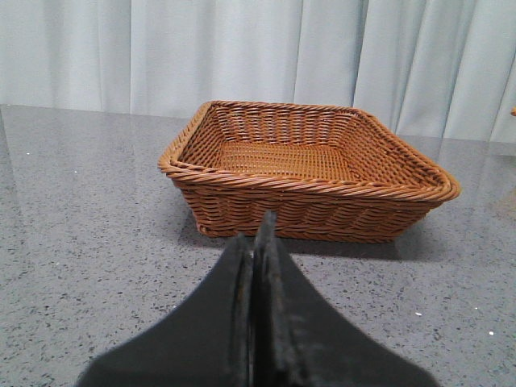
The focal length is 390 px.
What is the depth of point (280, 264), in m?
0.097
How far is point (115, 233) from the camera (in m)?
0.336
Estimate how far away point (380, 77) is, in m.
0.747
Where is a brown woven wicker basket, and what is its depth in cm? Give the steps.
Location: (310, 181)
Endpoints: (158, 166), (453, 177)
Apparent size = √((453 - 158)² + (177 - 166)²) = 295 px
True size ≈ 24.1 cm
Depth = focal length · true size / apparent size = 390 · 24.1 / 295 = 31.9 cm
